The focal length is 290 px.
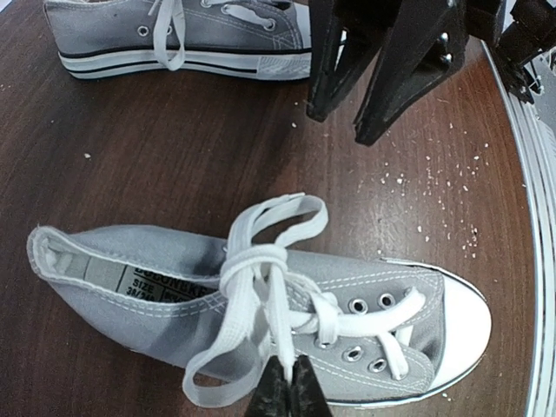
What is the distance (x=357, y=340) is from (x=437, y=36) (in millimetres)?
131

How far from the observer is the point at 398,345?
119mm

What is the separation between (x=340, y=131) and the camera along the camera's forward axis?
0.217 metres

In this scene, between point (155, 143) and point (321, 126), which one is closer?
point (155, 143)

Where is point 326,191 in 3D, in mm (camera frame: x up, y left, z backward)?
(18, -28, -198)

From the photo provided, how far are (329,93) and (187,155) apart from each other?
101 millimetres

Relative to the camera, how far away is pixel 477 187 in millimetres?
235

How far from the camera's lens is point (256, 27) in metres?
0.177

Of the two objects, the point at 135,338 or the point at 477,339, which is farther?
the point at 477,339

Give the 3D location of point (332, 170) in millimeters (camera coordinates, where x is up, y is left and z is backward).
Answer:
(33, -33, -204)

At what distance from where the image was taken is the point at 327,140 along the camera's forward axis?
0.212 meters

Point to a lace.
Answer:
[276, 314]

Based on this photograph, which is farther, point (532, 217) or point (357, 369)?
point (532, 217)

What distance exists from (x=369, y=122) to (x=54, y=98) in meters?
0.240

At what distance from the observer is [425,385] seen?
0.430 feet

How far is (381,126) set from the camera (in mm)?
128

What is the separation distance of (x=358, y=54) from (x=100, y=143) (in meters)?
0.179

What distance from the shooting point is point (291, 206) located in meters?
0.176
